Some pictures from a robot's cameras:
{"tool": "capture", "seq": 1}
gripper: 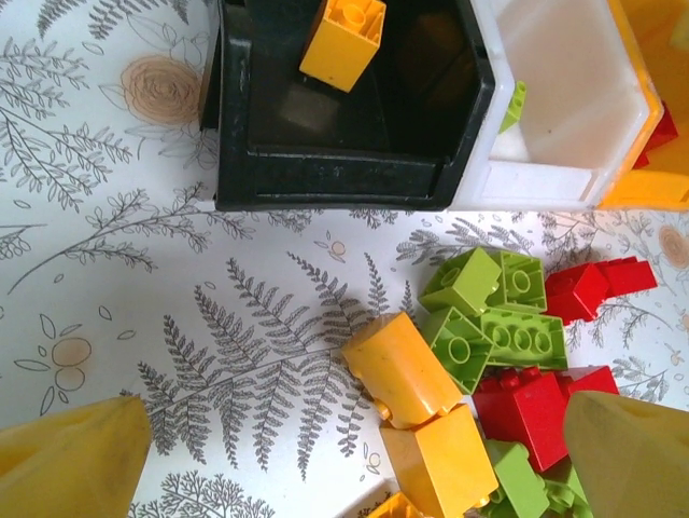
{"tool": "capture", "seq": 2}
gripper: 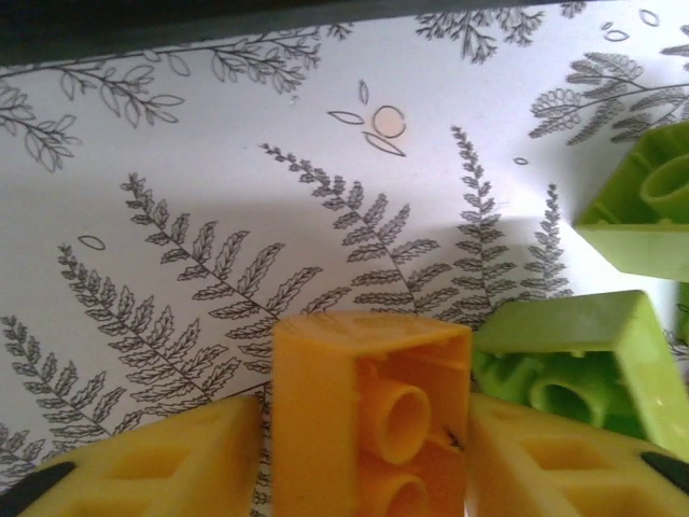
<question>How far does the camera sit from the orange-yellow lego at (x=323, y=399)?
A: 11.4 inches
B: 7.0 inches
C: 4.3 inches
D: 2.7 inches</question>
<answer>D</answer>
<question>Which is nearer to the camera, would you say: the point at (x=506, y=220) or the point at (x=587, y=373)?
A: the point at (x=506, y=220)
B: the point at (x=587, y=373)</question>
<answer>B</answer>
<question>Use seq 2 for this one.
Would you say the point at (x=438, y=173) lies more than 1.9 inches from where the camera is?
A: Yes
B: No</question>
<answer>A</answer>
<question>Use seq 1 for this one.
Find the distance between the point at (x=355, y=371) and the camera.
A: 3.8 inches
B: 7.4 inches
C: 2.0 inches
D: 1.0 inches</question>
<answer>B</answer>
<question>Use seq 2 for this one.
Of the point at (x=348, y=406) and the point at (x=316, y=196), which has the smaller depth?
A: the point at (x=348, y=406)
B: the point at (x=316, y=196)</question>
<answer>A</answer>
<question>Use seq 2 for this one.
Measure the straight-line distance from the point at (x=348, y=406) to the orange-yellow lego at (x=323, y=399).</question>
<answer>0.2 inches</answer>
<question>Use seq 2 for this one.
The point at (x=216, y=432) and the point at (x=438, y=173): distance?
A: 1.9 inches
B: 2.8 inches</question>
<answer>B</answer>
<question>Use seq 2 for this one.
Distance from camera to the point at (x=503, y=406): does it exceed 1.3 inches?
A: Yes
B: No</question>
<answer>A</answer>
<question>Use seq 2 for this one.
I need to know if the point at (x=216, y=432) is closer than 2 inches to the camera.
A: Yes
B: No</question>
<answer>B</answer>
